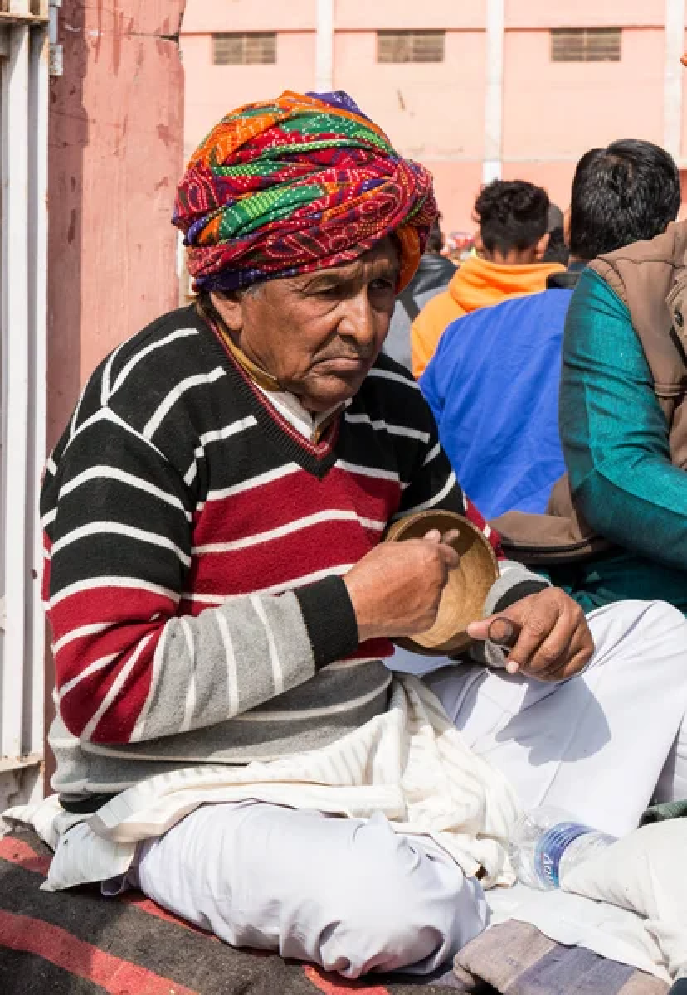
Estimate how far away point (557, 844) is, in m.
2.754
